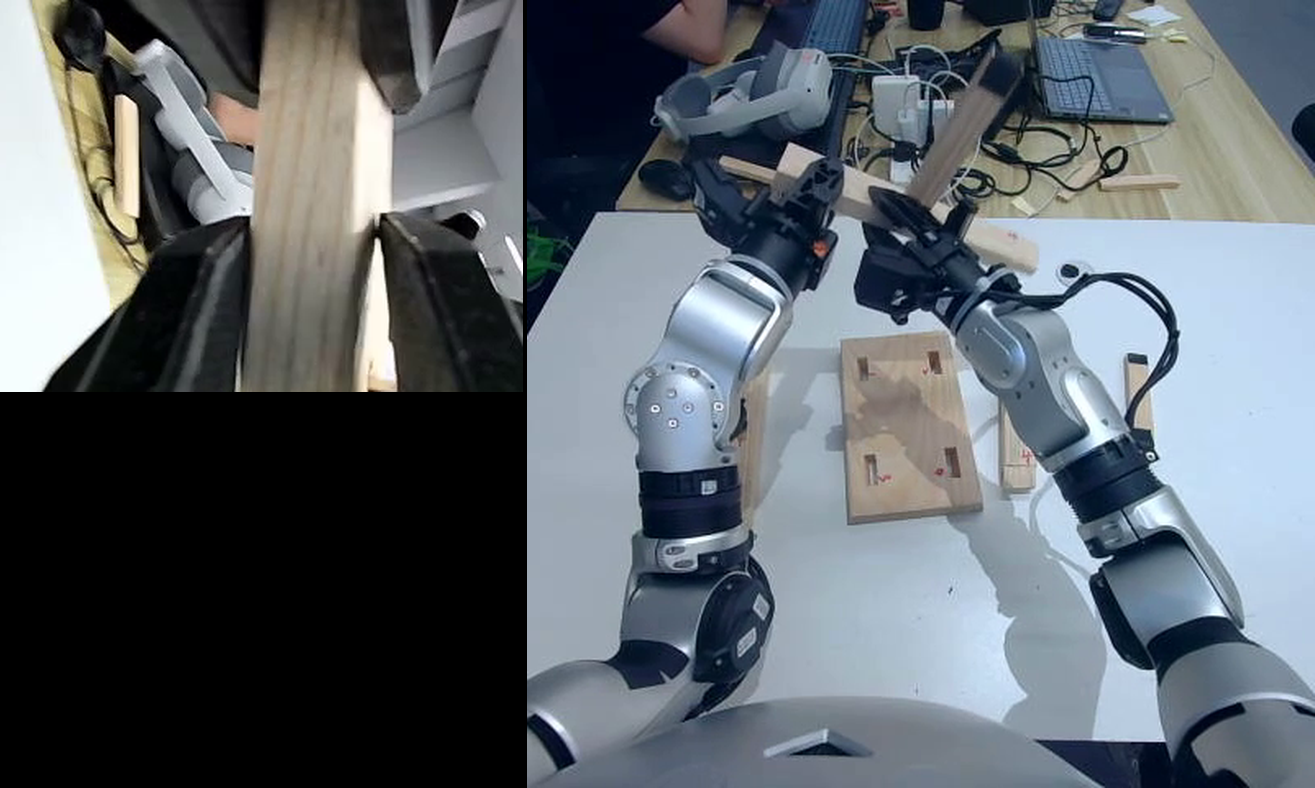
distance camera to the spot at pixel [120, 126]: 21 inches
3D dist the tilted leg at [309, 106] to the spot at pixel [120, 126]: 19 inches
camera depth of the tilted leg at [309, 106]: 3 inches
